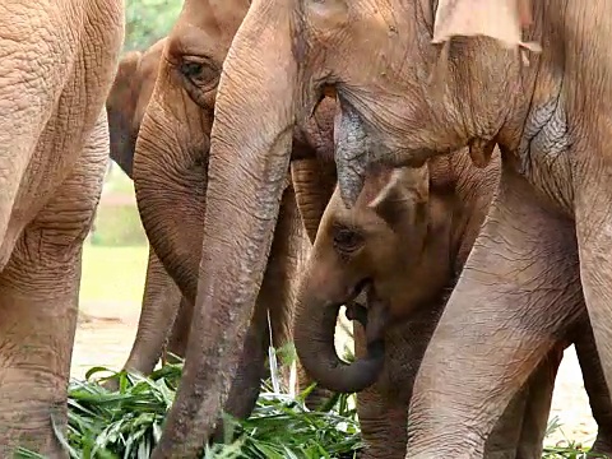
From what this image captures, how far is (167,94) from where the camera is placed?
12.3 m

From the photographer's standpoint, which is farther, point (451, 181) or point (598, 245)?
point (451, 181)

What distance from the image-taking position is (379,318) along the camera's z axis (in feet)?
37.9

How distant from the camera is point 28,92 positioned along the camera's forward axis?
821cm

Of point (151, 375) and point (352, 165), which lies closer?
point (352, 165)

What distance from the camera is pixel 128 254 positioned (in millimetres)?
36547

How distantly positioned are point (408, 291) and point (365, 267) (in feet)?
0.64

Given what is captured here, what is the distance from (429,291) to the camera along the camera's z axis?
453 inches

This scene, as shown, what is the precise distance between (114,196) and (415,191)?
1746 inches

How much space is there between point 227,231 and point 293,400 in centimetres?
289

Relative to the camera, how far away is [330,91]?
30.1 ft

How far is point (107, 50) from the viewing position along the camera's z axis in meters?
9.59

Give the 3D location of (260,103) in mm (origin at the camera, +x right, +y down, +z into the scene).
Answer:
(-98, -272, 9103)

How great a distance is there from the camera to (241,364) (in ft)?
40.1

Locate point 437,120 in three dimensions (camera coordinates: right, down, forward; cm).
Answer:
(28, -23, 902)

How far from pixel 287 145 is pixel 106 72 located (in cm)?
64

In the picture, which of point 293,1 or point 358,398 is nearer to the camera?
point 293,1

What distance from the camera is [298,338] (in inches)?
443

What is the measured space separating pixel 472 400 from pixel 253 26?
953mm

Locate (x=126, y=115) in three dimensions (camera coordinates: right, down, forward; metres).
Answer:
(-0.74, -0.47, 17.26)

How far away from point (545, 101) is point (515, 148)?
27cm
